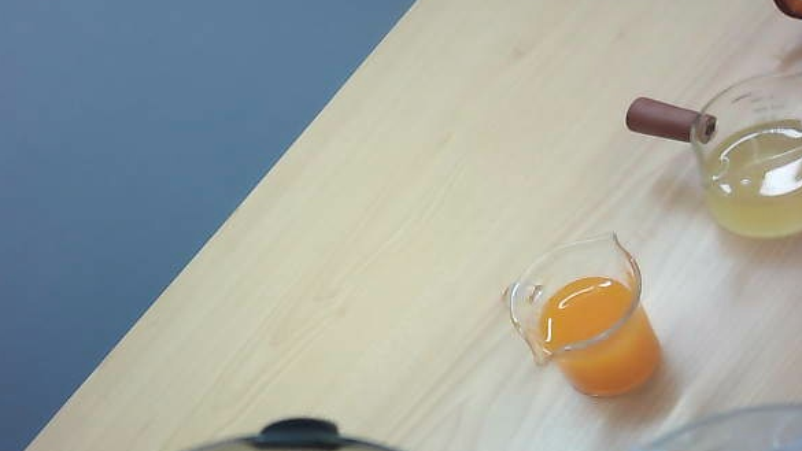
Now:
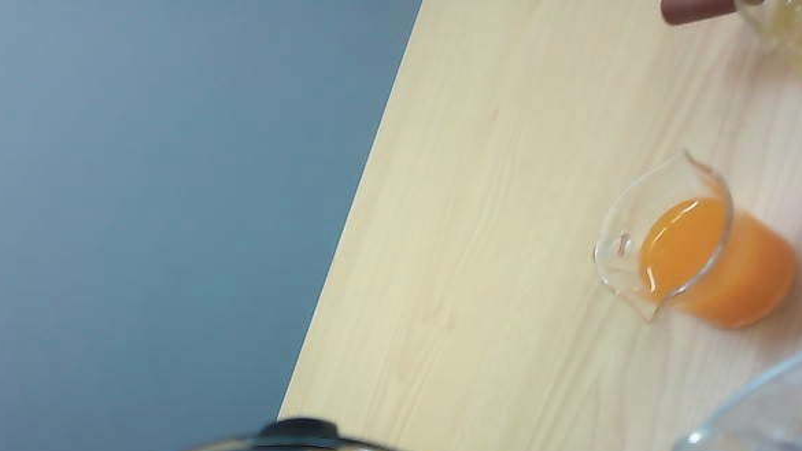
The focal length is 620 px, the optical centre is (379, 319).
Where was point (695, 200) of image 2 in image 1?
[609, 281]
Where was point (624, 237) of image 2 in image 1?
[538, 287]
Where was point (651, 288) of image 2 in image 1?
[547, 338]
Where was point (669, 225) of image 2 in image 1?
[579, 292]
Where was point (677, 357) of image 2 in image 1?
[539, 405]
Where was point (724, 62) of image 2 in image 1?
[654, 178]
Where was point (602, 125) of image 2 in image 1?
[538, 188]
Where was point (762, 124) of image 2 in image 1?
[668, 239]
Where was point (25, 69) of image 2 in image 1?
out of view
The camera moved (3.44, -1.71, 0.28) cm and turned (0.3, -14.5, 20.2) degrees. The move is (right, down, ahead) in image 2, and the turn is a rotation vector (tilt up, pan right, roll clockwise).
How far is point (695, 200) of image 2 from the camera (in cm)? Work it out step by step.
Match in image 1: (609, 281)
Lens distortion: small
With the camera's turn undone = (609, 281) rotated by (-0.3, 14.5, -20.2) degrees = (774, 162)
Parallax in x = 774 − 695 = 79 px
Pixels from centre = 774 − 379 = 395 px
Depth = (focal length × move right − pixels from centre × move ahead) ÷ parallax = (620 × 3.44 − 395 × 0.28) ÷ 79 = (2132.8 − 110.6) ÷ 79 = 2022.2 ÷ 79 = 25.6 cm
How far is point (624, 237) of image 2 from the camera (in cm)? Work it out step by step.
Match in image 1: (538, 287)
Lens distortion: small
With the camera's turn undone = (538, 287) rotated by (-0.3, 14.5, -20.2) degrees = (694, 200)
Parallax in x = 694 − 624 = 70 px
Pixels from centre = 694 − 379 = 315 px
Depth = (focal length × move right − pixels from centre × move ahead) ÷ parallax = (620 × 3.44 − 315 × 0.28) ÷ 70 = (2132.8 − 88.2) ÷ 70 = 2044.6 ÷ 70 = 29.2 cm
